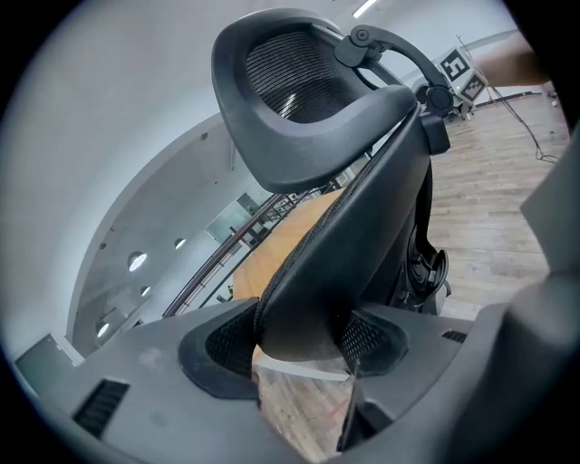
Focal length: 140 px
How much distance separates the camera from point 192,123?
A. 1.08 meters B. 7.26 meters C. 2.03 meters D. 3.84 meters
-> A. 1.08 meters
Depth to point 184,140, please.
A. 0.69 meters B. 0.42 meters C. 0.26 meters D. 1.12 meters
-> D. 1.12 meters
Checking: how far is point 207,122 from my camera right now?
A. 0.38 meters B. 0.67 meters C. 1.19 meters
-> C. 1.19 meters
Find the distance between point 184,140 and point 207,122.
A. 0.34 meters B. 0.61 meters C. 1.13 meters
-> A. 0.34 meters
